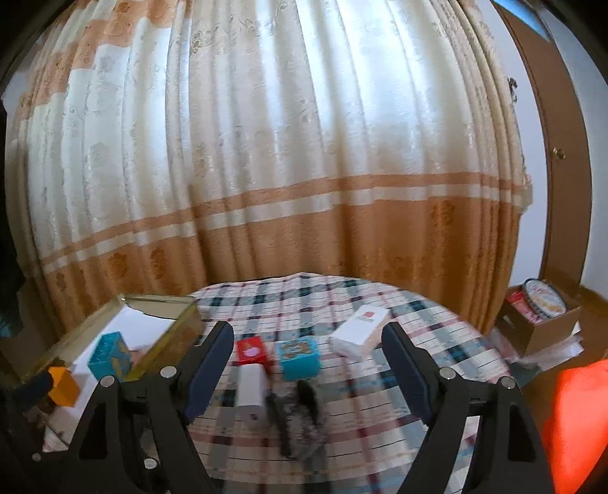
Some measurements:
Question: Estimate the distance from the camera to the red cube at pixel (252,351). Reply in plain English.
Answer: That's 232 mm.

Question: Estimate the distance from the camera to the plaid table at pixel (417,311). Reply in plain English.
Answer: That's 292 mm.

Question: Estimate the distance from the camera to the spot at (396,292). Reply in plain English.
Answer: That's 351 mm.

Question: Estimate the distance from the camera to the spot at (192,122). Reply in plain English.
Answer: That's 418 mm.

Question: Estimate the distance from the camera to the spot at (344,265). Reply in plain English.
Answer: That's 560 mm.

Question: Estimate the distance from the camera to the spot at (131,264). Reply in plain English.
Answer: That's 565 mm.

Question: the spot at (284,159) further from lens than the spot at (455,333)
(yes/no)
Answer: yes

